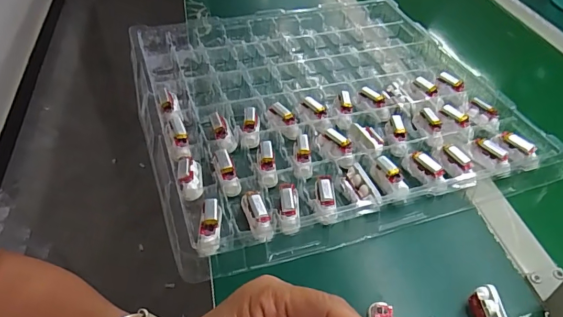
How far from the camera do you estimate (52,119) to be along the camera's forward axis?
5.730 feet

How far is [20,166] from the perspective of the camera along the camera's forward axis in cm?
154.0

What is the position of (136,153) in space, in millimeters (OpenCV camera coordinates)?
(-528, -14, 1553)

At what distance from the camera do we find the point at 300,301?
0.657ft

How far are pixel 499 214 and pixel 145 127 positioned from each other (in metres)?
0.434

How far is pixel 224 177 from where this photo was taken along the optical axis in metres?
0.461

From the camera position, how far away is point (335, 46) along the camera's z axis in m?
0.723

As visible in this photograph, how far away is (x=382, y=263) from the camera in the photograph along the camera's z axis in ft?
1.412

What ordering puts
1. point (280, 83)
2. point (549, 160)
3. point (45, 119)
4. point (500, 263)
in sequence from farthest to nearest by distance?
point (45, 119), point (280, 83), point (549, 160), point (500, 263)

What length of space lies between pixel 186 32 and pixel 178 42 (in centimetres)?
2.4

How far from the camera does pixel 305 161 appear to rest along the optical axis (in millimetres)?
484

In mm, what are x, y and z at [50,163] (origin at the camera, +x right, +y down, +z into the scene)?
(-843, 22, 1554)

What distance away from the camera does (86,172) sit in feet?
5.058

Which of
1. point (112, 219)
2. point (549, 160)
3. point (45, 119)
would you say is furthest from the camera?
point (45, 119)

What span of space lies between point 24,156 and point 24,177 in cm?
7.5

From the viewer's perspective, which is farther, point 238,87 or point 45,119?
point 45,119

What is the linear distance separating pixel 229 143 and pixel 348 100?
0.578 feet

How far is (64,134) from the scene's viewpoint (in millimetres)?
1691

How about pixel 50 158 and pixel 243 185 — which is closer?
pixel 243 185

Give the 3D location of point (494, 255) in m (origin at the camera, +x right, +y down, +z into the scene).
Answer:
(0.222, 0.101, 0.423)

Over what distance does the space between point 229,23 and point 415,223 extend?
468mm

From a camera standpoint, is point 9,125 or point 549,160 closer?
point 549,160

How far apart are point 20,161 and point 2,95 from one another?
0.236 meters
